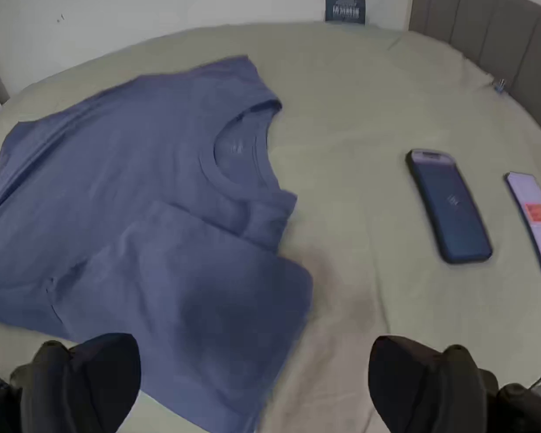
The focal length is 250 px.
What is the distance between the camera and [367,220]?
0.229 metres

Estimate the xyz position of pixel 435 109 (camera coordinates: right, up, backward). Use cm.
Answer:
(27.9, 18.0, -33.6)

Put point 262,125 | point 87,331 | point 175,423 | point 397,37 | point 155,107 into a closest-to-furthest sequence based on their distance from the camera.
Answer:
point 175,423 → point 87,331 → point 262,125 → point 155,107 → point 397,37

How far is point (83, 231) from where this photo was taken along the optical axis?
0.750ft

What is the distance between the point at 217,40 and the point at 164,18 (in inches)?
18.40

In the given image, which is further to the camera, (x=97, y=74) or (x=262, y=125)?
(x=97, y=74)

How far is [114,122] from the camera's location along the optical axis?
351 mm

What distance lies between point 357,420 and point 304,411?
0.136ft

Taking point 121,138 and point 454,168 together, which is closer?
point 454,168

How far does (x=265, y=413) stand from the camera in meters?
0.142

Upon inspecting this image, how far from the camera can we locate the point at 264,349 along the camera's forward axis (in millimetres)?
164

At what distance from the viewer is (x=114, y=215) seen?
9.45 inches

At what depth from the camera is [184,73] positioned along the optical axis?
44.0cm

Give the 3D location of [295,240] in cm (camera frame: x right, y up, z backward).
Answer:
(2.3, -2.1, -22.0)

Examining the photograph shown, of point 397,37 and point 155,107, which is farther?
point 397,37

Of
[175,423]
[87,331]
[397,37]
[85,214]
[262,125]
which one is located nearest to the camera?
[175,423]

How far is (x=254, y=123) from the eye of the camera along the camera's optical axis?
1.042 feet

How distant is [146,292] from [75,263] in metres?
0.103

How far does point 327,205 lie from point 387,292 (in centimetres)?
10.0

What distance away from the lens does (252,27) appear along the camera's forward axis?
0.718 metres

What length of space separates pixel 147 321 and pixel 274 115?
29.0cm

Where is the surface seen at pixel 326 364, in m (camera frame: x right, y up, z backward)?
(0.042, -0.109, -0.161)

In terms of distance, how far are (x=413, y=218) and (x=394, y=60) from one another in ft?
1.479
